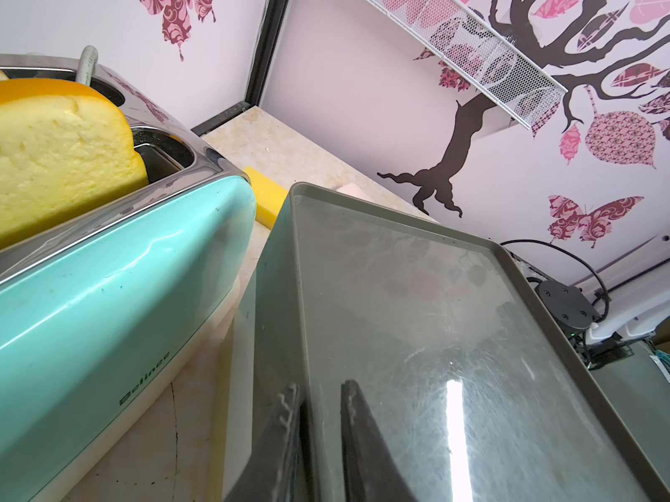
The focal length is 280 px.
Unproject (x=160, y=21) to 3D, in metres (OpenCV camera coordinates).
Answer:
(-0.234, -0.288, 0.350)

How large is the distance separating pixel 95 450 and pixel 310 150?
59.6 centimetres

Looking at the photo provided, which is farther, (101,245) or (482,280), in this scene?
(482,280)

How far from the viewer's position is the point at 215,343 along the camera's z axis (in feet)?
0.959

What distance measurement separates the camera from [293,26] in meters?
0.626

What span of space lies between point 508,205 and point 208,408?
2.616ft

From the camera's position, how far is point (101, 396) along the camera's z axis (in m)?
0.150

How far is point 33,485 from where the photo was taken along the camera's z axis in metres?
0.142

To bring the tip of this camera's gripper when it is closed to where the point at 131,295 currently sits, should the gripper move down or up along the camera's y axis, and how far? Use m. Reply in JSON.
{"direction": "up", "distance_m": 0.028}

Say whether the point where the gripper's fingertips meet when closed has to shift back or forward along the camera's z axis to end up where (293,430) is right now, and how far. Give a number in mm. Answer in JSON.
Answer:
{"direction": "back", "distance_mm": 23}

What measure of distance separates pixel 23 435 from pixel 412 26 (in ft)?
2.460

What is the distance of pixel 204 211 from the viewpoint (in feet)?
0.520

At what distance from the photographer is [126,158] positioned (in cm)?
14.4

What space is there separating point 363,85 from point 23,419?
29.02 inches

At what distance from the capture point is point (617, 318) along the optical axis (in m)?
0.346

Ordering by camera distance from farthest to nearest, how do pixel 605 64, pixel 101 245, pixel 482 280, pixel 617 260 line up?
1. pixel 617 260
2. pixel 605 64
3. pixel 482 280
4. pixel 101 245

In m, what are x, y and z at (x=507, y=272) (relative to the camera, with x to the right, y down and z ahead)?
(0.138, 0.016, 0.238)

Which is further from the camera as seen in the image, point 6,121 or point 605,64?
point 605,64

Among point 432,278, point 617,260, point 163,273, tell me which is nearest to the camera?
point 163,273

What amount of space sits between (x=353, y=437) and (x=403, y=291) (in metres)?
0.110

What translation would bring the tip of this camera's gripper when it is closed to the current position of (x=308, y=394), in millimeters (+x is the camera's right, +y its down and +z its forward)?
(-3, 1, 5)

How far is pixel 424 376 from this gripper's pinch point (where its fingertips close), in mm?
71

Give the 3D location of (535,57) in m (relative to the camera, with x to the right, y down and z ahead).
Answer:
(0.397, -0.362, 0.574)

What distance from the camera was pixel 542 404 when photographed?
16.6 cm

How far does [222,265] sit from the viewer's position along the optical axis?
0.211 metres

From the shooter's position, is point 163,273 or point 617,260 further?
point 617,260
